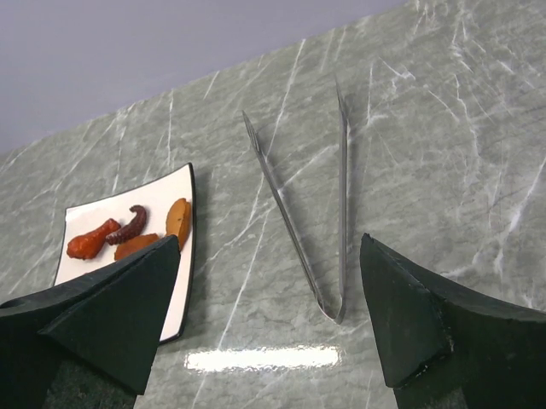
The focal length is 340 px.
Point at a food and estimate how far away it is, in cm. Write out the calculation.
Location: (84, 247)
Edge pixels: (68, 256), (119, 229)
Size in pixels = √((119 − 68)² + (256 − 229)²) = 58 px
Real size ≈ 7.0 cm
Distance from the camera = focal length × real size ÷ size in pixels = 340 × 7.0 ÷ 58 = 41.0 cm
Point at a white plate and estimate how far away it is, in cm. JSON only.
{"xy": [158, 195], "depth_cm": 43.3}
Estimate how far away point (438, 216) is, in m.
0.30
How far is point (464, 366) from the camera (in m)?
0.06
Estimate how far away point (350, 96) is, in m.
0.41
